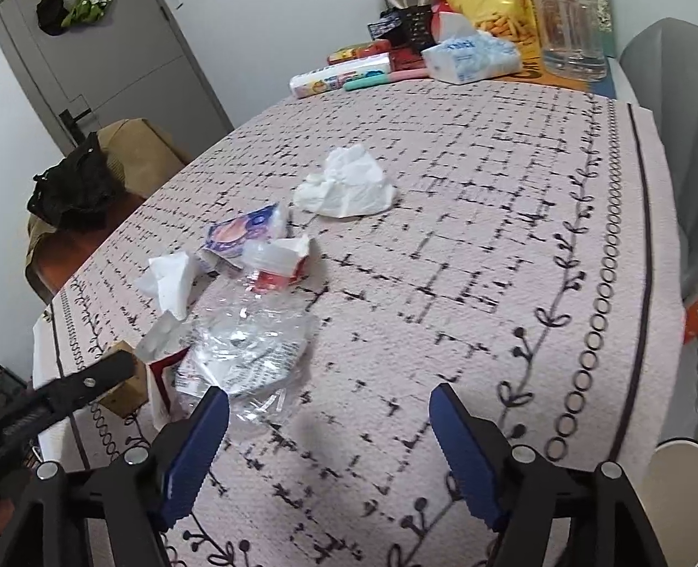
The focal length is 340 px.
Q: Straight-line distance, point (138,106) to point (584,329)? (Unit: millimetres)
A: Straight line: 1951 millimetres.
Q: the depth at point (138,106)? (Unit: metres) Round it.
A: Roughly 1.33 metres from the viewpoint.
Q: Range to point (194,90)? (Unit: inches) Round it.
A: The camera is 61 inches from point (194,90).
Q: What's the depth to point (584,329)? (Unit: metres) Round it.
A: 0.14 metres, roughly.
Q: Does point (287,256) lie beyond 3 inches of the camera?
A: Yes
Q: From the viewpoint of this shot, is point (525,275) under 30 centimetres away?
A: Yes
